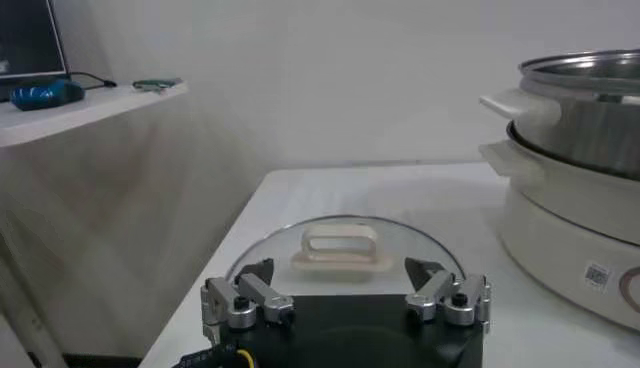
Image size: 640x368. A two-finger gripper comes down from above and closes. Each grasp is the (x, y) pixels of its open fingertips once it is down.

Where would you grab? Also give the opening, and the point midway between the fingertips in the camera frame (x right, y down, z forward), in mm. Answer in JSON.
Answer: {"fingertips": [[367, 272], [379, 234]], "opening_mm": 70, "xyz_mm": [57, 72, 368]}

